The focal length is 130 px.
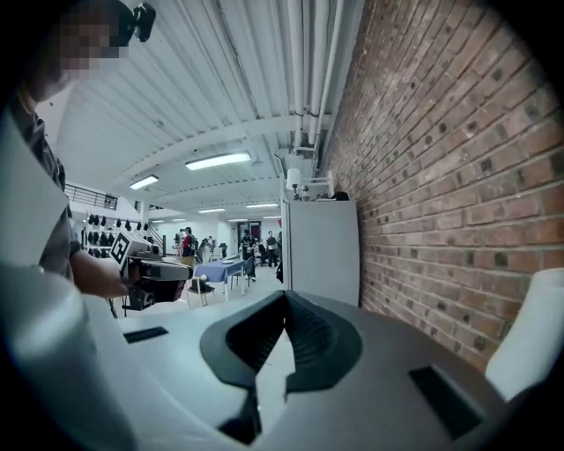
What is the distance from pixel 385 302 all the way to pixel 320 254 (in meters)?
0.512

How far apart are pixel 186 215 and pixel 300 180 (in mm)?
4942

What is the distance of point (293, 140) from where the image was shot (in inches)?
81.29

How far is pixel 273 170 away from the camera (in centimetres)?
307.8

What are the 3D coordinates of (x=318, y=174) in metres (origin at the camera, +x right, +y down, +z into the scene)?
(0.681, -1.019, 2.515)

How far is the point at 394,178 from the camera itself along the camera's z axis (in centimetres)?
54.1

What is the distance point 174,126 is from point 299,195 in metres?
2.178

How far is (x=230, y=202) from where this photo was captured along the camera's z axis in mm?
3994

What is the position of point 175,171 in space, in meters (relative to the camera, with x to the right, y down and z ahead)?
(-2.633, -1.328, 2.578)

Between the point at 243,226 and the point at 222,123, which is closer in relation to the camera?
the point at 222,123

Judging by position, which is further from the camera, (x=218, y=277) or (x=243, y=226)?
(x=243, y=226)

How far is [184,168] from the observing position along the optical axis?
2.558m

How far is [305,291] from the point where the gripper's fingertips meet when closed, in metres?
0.875

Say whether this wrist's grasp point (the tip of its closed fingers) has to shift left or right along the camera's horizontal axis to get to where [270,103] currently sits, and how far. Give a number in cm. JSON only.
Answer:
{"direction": "left", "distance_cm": 16.4}

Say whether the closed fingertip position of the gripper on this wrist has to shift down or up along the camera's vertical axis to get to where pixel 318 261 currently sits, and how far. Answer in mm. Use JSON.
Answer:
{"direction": "down", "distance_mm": 189}

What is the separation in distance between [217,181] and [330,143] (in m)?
3.125

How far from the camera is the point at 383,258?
0.668 meters

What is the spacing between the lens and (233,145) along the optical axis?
6.896 ft

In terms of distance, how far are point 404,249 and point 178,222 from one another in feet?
19.775

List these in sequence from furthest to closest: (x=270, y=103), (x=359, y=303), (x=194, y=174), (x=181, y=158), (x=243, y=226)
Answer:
(x=243, y=226), (x=194, y=174), (x=181, y=158), (x=270, y=103), (x=359, y=303)

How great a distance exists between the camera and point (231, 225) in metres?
4.428

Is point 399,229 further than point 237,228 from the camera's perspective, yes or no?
No

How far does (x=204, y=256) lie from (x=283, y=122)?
445.8cm

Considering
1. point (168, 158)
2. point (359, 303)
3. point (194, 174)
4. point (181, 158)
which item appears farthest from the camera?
point (194, 174)

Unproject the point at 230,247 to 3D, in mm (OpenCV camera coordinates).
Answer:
(-1834, 750, 4325)

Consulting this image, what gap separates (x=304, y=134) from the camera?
173.0cm

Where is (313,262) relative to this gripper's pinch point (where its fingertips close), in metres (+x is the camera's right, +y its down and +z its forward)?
(0.205, 0.201, 0.779)
